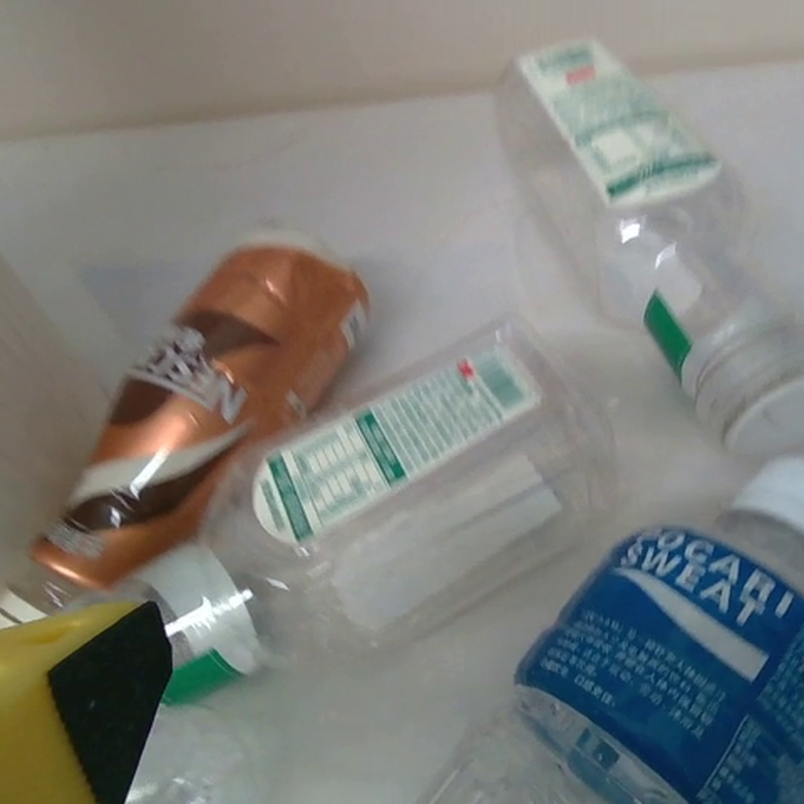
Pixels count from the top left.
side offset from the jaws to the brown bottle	Left: 75 millimetres
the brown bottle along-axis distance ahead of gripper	129 millimetres
